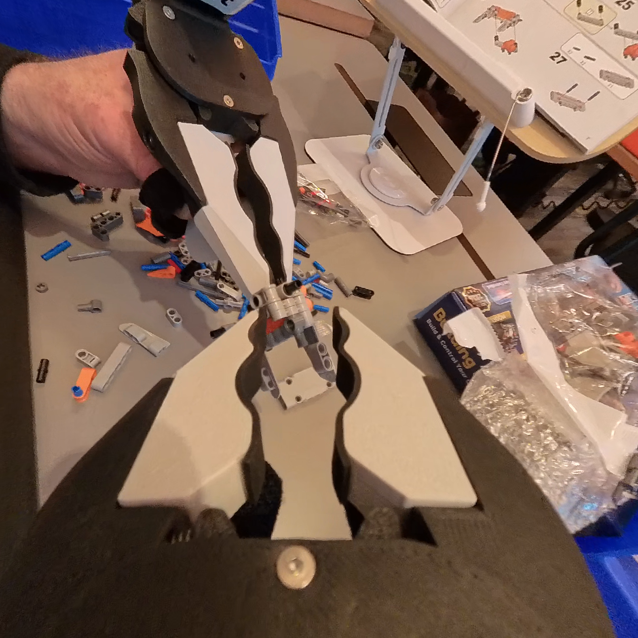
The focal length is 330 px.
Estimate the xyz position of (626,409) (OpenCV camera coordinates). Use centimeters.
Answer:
(24.1, 7.3, 26.7)

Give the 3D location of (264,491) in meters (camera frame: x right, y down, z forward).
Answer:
(-0.039, 0.123, 0.219)

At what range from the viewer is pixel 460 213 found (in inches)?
21.15

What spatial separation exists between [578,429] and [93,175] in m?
0.38

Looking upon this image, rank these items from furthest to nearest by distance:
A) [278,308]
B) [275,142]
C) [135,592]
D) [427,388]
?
[275,142] > [278,308] > [427,388] > [135,592]

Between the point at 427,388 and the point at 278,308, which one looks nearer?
the point at 427,388

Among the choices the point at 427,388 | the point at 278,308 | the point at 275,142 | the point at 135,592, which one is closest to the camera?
the point at 135,592

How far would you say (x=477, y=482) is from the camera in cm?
6.6

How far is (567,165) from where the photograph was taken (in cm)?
176.3

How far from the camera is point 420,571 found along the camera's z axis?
0.05m

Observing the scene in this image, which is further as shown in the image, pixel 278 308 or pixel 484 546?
pixel 278 308

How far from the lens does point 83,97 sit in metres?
0.18

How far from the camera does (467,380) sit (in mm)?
320

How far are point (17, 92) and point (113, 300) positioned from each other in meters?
0.13

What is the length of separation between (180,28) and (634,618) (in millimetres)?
443

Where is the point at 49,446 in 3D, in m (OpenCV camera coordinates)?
(-0.169, 0.080, 0.188)

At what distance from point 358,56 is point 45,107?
29.55 inches

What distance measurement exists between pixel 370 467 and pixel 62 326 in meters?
0.26

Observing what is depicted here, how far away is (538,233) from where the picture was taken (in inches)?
74.70

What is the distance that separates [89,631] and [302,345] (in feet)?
0.43

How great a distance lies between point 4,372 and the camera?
0.19m

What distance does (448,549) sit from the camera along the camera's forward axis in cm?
5.4

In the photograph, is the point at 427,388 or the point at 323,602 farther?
the point at 427,388
